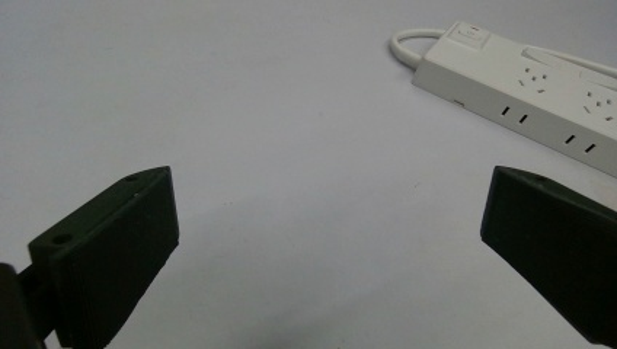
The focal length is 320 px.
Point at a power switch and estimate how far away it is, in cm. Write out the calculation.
Location: (467, 34)
Edges: (455, 29), (485, 41)
Size in pixels = √((485 - 455)² + (41 - 29)²) = 32 px
True size ≈ 2.6 cm
Distance = focal length · true size / size in pixels = 320 · 2.6 / 32 = 26.0 cm
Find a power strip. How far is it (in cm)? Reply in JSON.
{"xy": [526, 85], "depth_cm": 22.9}
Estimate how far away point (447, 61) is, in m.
0.24
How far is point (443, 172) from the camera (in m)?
0.20
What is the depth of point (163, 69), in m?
0.23
